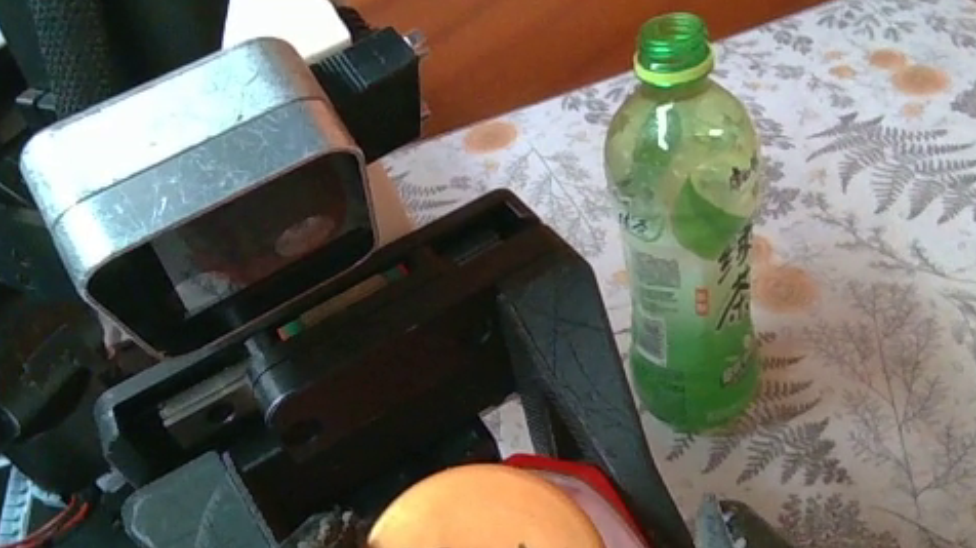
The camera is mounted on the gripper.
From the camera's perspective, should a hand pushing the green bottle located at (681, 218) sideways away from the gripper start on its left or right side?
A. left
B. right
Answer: A
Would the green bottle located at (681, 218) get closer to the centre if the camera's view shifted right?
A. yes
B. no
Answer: A
